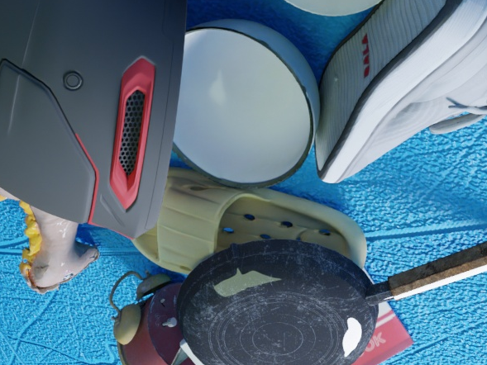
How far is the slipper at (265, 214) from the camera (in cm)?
75.7
